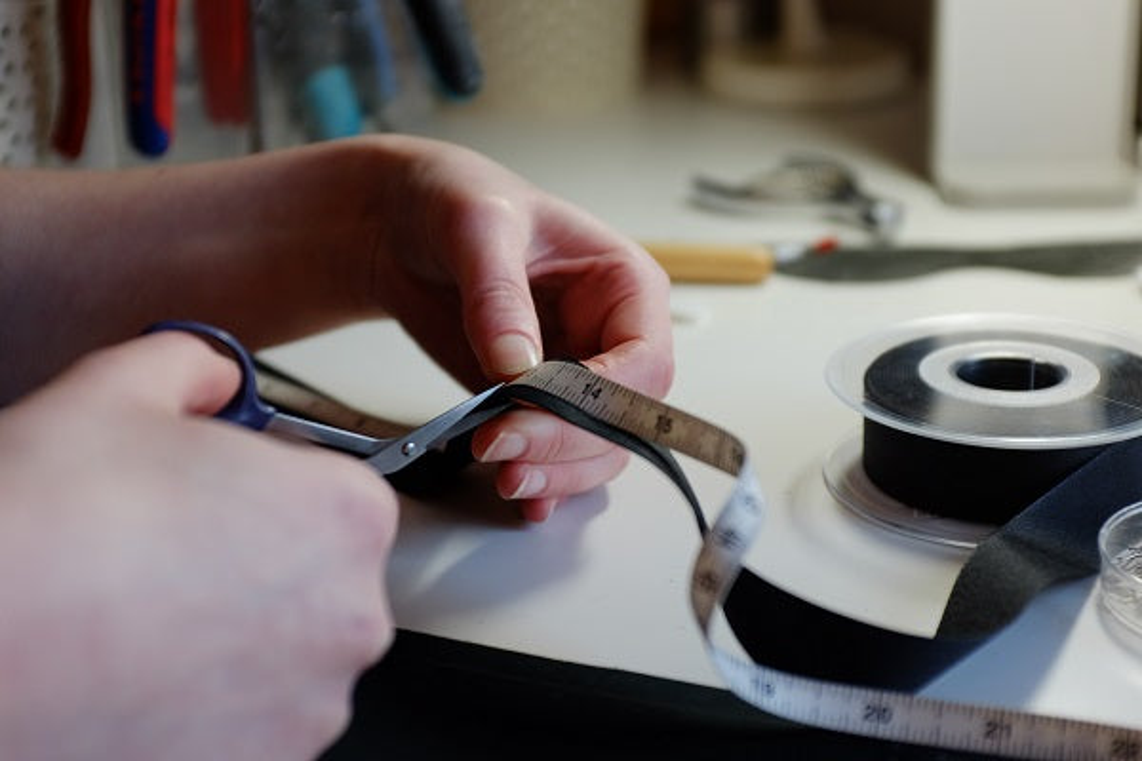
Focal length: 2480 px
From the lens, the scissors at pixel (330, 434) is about 27.5 inches away.
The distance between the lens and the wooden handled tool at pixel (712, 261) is 36.0 inches.
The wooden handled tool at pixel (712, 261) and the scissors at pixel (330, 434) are 10.0 inches apart.
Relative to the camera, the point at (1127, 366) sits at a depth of 29.4 inches.
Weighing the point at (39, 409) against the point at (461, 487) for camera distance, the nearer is the point at (39, 409).
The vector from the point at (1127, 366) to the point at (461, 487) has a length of 8.0 inches.
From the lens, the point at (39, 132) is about 37.1 inches away.
